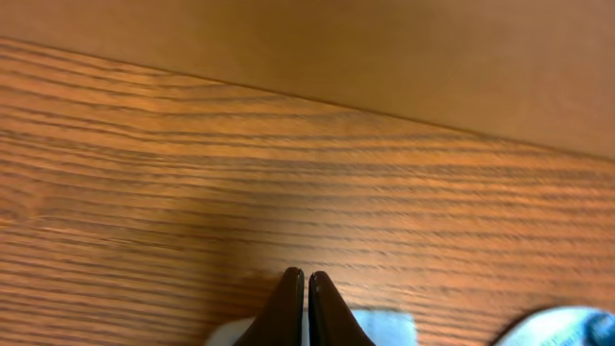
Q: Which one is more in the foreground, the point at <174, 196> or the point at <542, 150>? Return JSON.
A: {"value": "point at <174, 196>"}
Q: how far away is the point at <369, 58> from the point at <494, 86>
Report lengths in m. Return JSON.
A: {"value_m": 0.054}
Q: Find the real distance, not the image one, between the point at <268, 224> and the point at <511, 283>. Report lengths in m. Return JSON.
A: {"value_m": 0.108}
